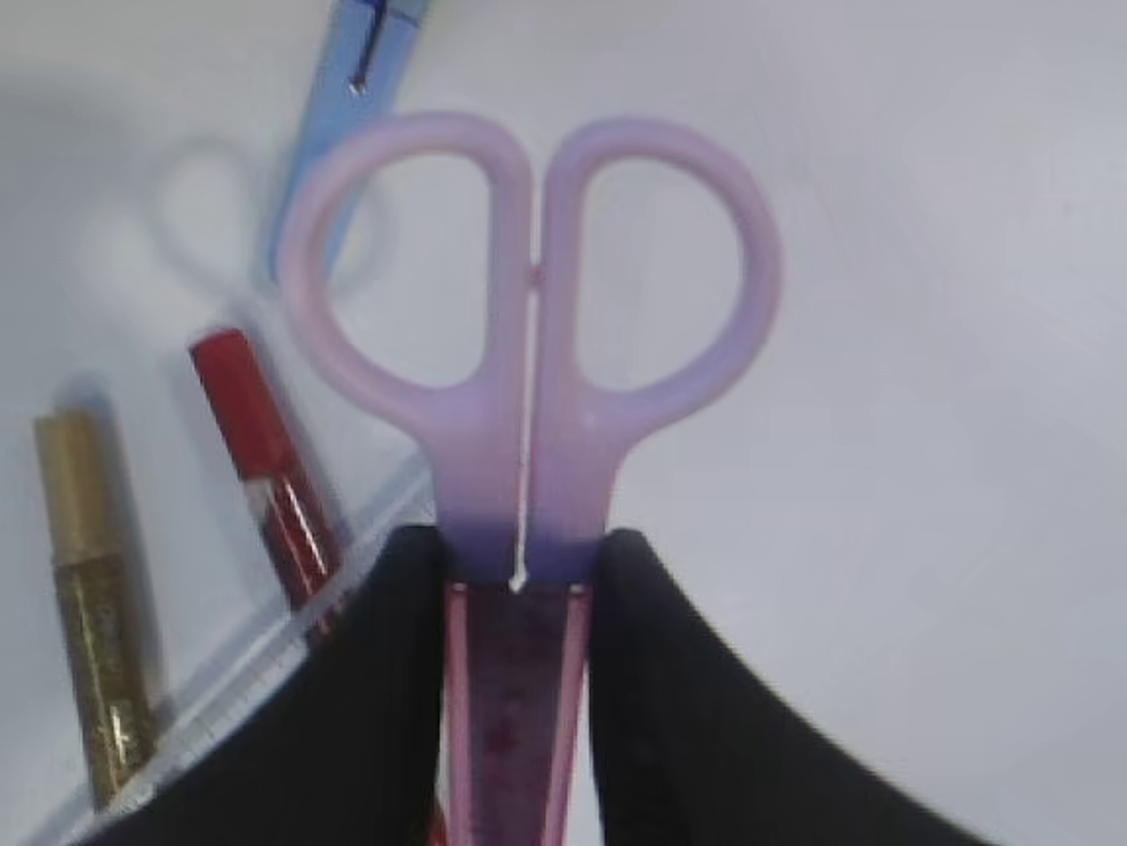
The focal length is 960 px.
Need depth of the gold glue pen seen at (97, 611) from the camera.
21.1 centimeters.
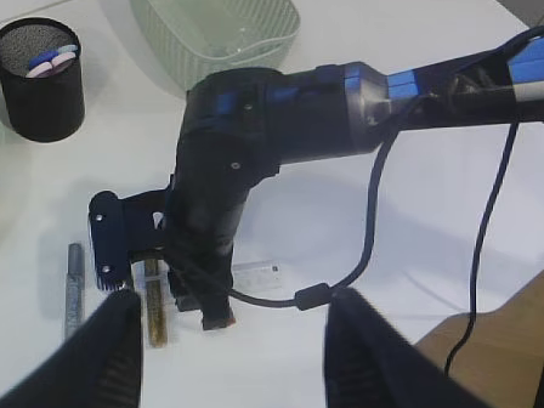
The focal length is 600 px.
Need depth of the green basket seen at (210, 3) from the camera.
79.7 centimeters.
